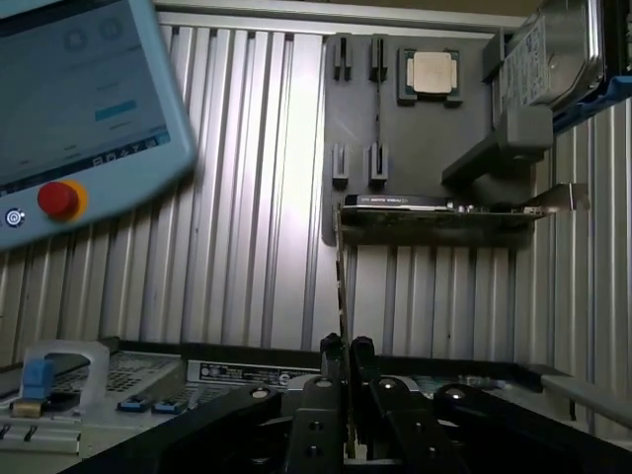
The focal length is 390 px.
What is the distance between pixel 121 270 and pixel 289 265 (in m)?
0.164

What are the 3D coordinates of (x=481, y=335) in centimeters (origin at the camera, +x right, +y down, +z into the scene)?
(16.1, 9.1, 37.4)

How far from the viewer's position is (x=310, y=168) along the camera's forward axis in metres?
0.390

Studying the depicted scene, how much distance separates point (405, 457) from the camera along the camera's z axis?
7.4 cm

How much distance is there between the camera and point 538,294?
14.89 inches

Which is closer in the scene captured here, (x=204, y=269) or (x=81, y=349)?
(x=81, y=349)

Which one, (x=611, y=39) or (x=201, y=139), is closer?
(x=611, y=39)

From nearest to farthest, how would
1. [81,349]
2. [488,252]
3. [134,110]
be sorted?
[81,349] → [134,110] → [488,252]

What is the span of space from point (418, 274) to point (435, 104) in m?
0.172

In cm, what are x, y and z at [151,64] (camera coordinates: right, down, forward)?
(-15.1, -16.4, 35.7)

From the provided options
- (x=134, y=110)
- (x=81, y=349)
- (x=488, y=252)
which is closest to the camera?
(x=81, y=349)

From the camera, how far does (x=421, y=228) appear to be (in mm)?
360

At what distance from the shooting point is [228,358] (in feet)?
1.174

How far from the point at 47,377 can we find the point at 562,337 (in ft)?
1.380

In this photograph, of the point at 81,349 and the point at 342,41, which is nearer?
the point at 81,349

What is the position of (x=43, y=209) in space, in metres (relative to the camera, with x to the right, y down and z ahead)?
(-0.232, -0.027, 0.329)

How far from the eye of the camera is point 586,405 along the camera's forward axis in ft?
0.855

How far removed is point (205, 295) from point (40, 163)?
195 mm

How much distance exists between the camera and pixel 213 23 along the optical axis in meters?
0.403

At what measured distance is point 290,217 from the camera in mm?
385

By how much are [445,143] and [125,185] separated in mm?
306

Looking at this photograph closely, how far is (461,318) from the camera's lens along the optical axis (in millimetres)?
376

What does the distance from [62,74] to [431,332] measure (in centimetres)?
42.8
